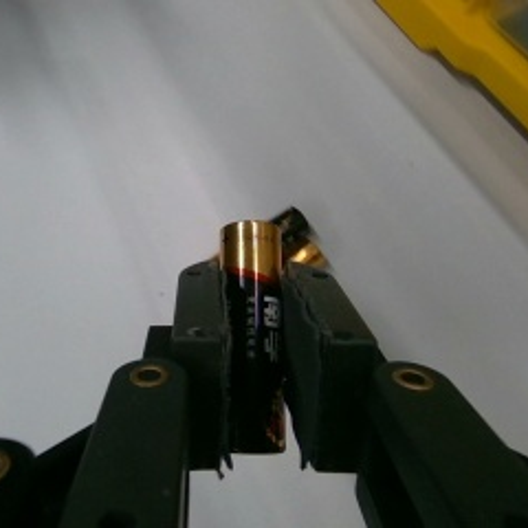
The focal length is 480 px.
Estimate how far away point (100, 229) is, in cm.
22.1
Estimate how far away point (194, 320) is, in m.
0.082
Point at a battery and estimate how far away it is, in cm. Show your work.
Position in the image: (251, 243)
Edge pixels: (250, 220), (255, 451)
Size in the image = sqrt((255 - 250)**2 + (451 - 220)**2) = 231 px
Actual size ~ 5.1 cm
Distance from the camera = focal length * actual size / size in the image = 480 * 5.1 / 231 = 10.6 cm
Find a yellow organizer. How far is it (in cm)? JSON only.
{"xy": [452, 27], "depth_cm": 21.4}
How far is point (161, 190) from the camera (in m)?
0.226
